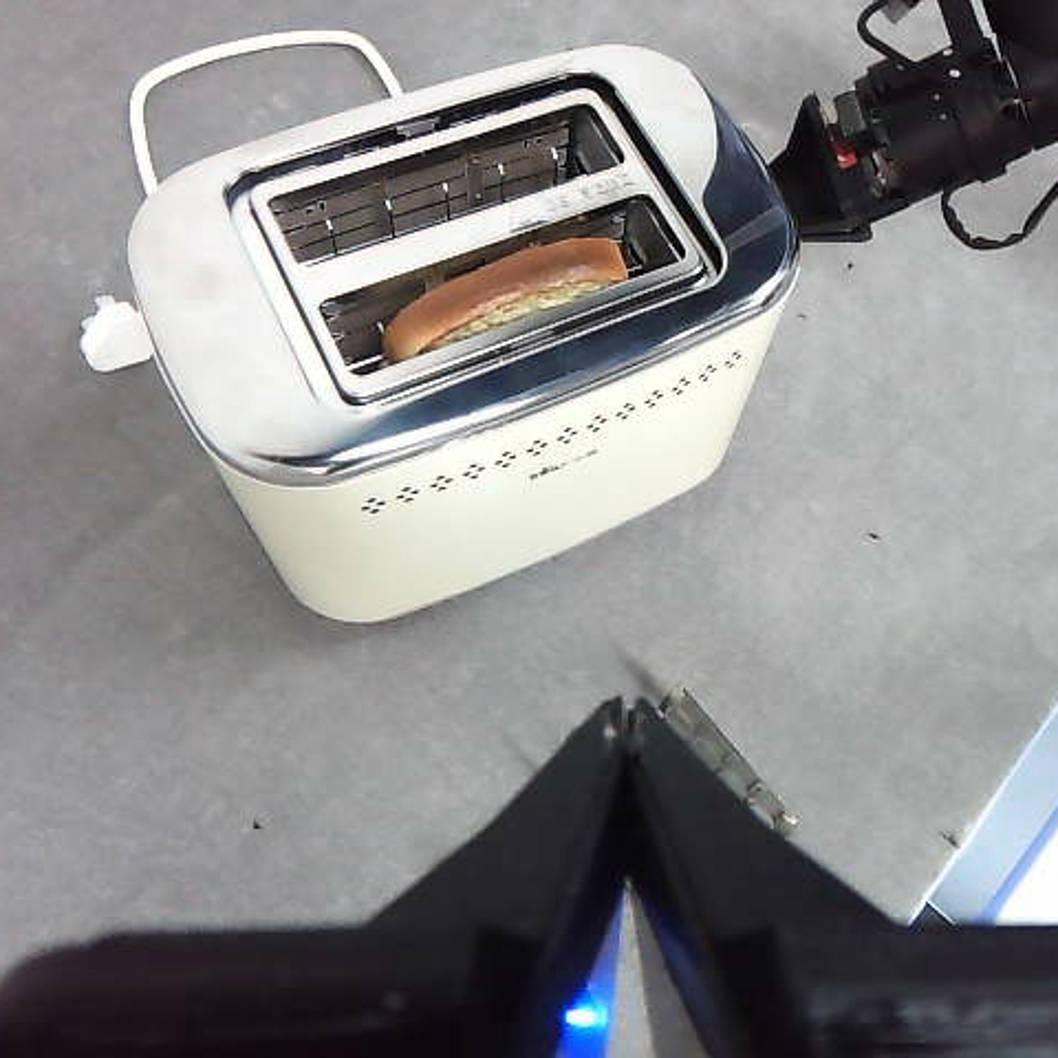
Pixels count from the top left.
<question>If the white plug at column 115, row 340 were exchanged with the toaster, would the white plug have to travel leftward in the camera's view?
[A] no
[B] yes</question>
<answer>[A] no</answer>
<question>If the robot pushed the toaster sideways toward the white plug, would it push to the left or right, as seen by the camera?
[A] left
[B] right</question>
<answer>[A] left</answer>
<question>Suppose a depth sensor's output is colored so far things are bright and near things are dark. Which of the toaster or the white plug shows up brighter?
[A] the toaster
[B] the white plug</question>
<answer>[B] the white plug</answer>
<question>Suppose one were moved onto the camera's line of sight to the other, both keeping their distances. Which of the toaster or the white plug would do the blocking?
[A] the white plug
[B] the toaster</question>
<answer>[B] the toaster</answer>
